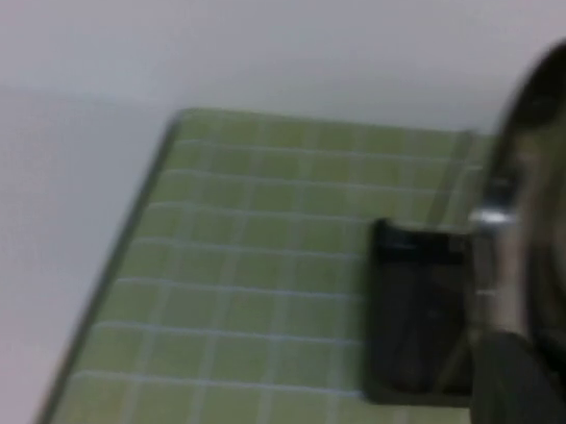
depth at the lid near 564,188 (centimeters) = 42.9
camera range to the point at 217,257 (centimeters) = 56.2
more remote of the tray near 418,315 and the point at 156,22 = point at 156,22
straight-line distance the point at 362,25 to the lid near 564,188 (centimeters) = 25.4
range offset the point at 362,25 behind the point at 385,355 (centimeters) = 9.1
sensor-to-point at 31,275 distance (centimeters) = 54.5
the point at 72,59 distance from viewpoint (centimeters) = 67.9
camera range to the point at 214,332 (centimeters) = 51.1
